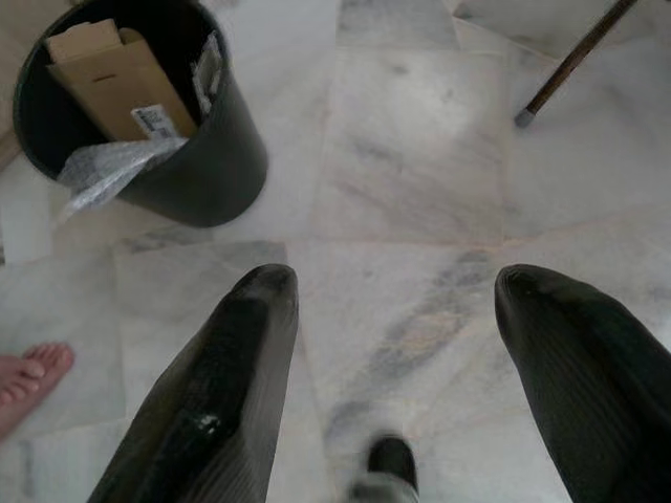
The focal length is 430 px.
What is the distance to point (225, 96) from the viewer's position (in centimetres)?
51.8

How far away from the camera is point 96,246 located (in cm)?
78.7

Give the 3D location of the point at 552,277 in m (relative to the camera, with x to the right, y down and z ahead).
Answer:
(0.042, 0.006, 0.081)

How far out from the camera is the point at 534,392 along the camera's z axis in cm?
8.5

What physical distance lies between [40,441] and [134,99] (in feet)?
1.972

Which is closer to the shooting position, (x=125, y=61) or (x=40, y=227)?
(x=125, y=61)

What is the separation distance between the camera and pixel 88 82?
563 millimetres

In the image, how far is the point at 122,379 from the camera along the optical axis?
72.2cm

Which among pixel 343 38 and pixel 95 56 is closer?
pixel 95 56

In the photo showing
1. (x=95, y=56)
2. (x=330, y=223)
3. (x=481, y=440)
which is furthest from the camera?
(x=330, y=223)

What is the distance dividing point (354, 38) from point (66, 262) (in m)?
0.688

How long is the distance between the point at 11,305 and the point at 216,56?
2.068ft

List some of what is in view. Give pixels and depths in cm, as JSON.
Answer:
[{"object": "cardboard box", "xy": [110, 73], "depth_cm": 55.5}]

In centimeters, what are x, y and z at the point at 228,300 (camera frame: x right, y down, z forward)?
(-1.8, 0.9, 7.3)

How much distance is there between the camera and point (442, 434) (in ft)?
2.078

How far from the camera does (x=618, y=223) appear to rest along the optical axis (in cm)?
69.1

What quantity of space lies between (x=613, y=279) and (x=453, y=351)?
285 millimetres

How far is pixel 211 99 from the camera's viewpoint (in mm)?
514
